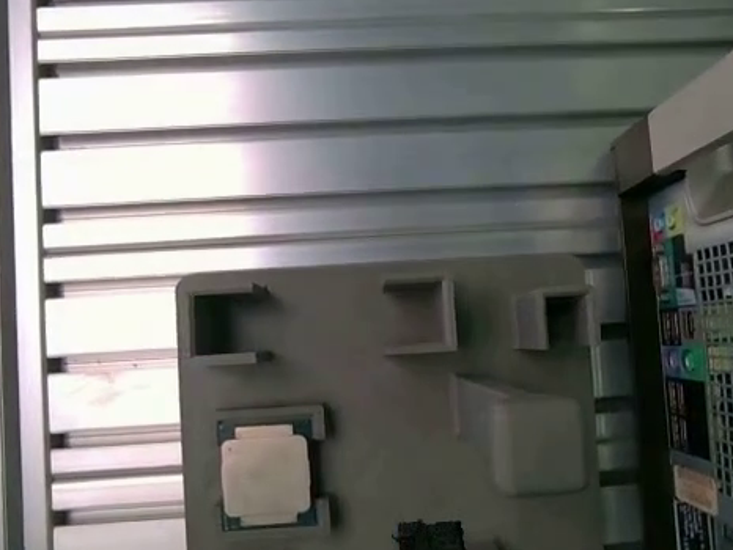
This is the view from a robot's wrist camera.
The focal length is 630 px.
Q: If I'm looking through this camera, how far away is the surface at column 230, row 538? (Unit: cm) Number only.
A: 30.7
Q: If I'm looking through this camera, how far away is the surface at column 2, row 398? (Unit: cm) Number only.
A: 32.9
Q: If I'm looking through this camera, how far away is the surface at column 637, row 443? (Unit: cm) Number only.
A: 32.0
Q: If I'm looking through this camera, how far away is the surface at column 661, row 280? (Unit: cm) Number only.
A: 30.9
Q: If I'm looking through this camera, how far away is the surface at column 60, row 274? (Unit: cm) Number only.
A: 33.8
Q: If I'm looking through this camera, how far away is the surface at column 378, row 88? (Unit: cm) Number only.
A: 34.8
